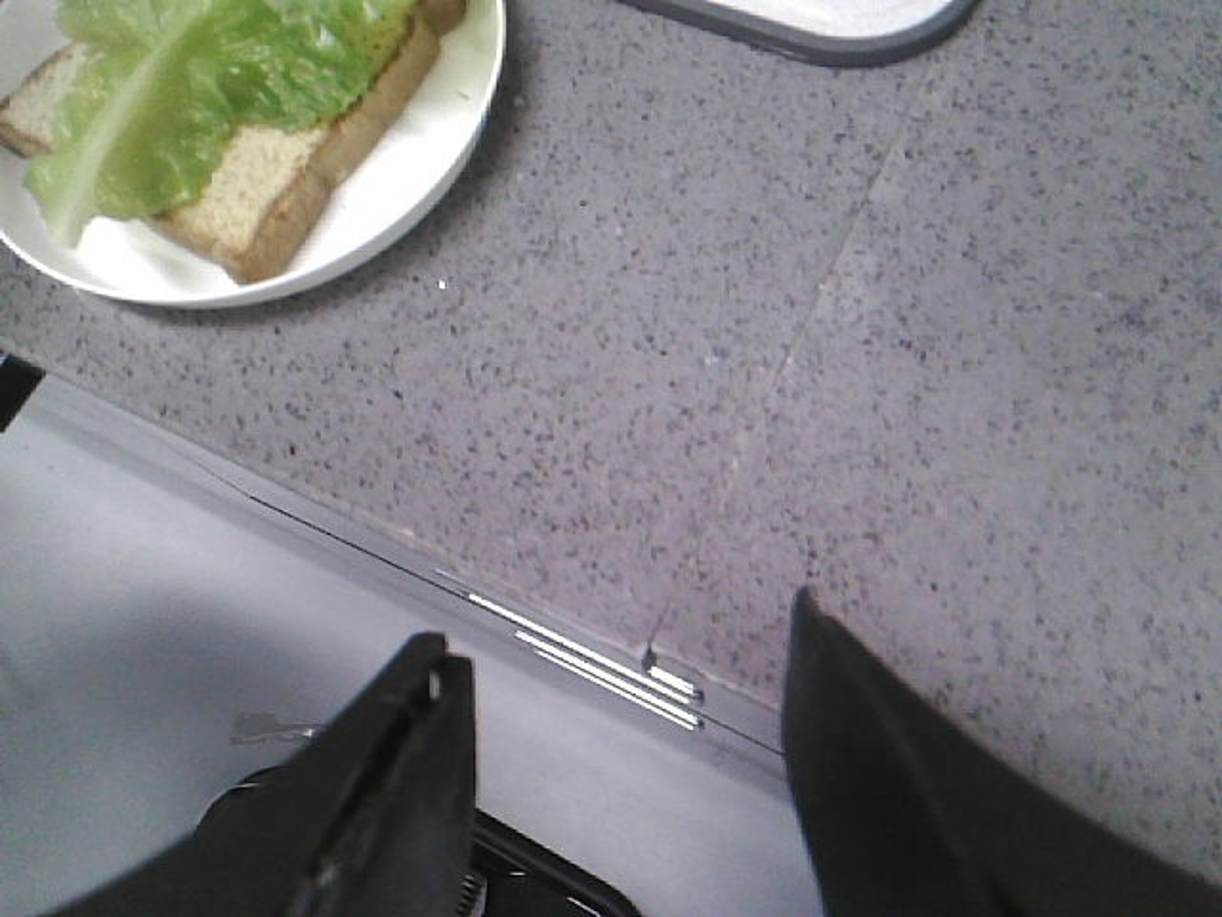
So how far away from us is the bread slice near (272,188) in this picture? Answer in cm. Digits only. 28.8
